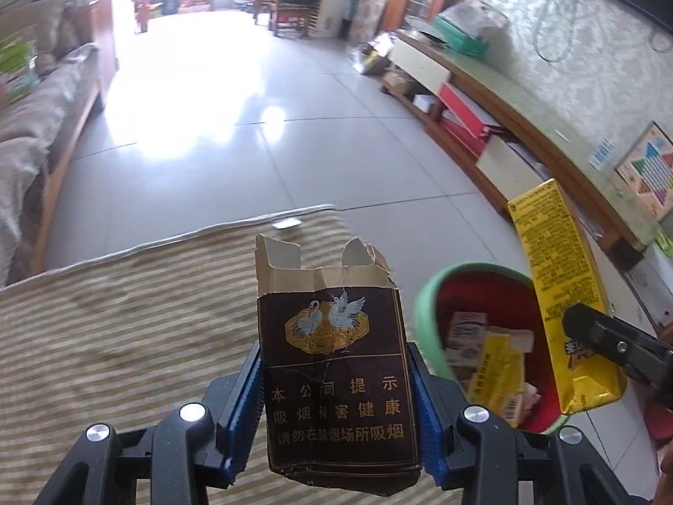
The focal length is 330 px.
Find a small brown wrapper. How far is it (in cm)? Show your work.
Pixel: (333, 343)
Edges: (264, 370), (406, 358)
Size in pixels = √((406 − 264)² + (370 − 358)²) = 143 px
Physical size ≈ 4.5 cm
Distance = focal length × physical size ÷ size in pixels = 330 × 4.5 ÷ 143 = 10.4 cm
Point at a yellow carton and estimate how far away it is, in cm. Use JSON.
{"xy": [557, 250], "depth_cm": 15.3}
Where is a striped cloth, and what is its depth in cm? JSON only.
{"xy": [115, 340], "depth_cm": 23.5}
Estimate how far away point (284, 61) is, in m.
1.85
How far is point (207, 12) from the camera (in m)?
2.81
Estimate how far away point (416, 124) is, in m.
1.54
